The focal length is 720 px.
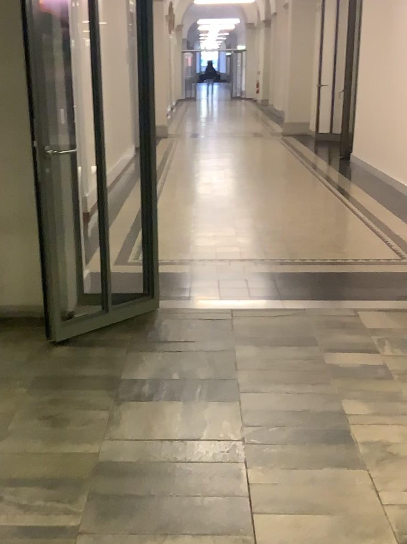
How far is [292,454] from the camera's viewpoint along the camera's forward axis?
2.85 m

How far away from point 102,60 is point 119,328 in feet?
5.39

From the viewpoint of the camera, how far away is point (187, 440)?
2.95 m

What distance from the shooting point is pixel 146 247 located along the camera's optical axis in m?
4.43

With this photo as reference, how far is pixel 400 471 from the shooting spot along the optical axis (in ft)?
8.94

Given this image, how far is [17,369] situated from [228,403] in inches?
44.1

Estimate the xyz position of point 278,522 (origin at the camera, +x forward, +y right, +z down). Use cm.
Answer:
(242, 25, 84)

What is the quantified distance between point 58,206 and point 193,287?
1.09m

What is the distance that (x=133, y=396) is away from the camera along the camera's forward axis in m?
3.34

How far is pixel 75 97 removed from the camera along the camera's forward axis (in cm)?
452

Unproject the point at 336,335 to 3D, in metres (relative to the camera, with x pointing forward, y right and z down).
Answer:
(4.07, 0.74, 0.35)

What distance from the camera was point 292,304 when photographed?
4.54 meters

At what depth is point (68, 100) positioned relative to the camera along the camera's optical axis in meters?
4.55

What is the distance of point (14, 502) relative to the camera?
2.52 metres

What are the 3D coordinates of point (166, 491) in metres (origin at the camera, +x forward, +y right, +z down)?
(2.59, -0.13, 0.79)
